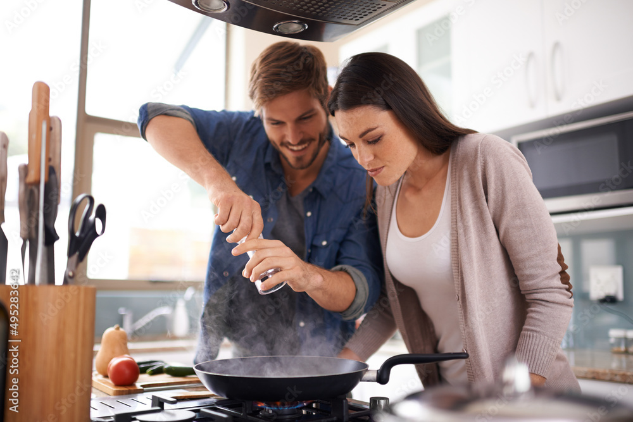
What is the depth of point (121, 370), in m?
1.17
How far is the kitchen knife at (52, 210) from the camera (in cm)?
67.7
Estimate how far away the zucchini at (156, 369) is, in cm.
135.8
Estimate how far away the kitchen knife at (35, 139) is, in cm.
66.9
